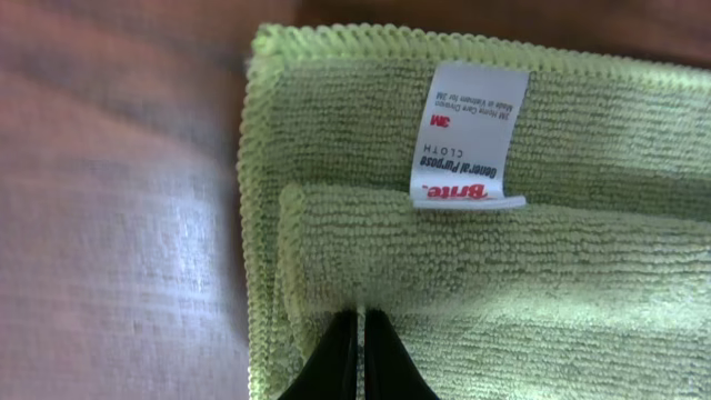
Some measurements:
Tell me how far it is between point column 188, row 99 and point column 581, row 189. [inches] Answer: It's about 3.6 in.
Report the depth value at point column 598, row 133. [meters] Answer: The depth is 0.081 m.
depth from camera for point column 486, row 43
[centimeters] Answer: Its depth is about 7.4 cm.
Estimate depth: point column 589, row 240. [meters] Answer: 0.084 m.
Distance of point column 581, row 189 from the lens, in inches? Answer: Close to 3.4 in.
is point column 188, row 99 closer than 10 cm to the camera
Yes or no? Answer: Yes
